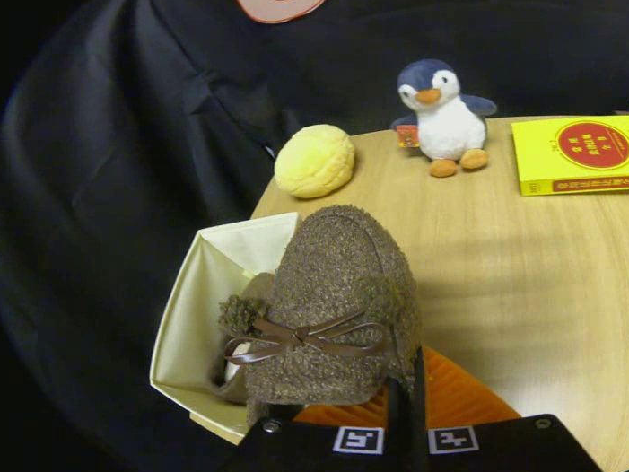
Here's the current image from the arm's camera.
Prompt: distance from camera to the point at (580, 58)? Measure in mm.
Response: 309 mm

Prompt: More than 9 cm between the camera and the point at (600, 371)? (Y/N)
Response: Y

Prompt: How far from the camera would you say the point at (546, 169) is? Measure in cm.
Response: 32.4 cm

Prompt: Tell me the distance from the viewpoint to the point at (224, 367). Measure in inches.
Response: 16.1 in

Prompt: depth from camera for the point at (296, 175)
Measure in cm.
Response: 53.6 cm

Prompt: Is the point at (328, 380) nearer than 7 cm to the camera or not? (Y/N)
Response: N

